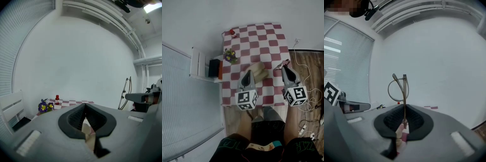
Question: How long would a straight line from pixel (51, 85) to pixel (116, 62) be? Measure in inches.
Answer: 50.8

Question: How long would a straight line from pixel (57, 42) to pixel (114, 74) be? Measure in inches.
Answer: 46.3

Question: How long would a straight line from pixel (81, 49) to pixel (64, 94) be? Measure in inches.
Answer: 28.4

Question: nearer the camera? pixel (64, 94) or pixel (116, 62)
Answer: pixel (64, 94)

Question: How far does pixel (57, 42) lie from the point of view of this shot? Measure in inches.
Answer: 23.4

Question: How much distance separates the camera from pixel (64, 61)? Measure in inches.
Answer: 24.9

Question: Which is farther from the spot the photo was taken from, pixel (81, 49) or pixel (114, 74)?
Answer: pixel (114, 74)

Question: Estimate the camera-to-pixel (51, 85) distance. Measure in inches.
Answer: 23.9

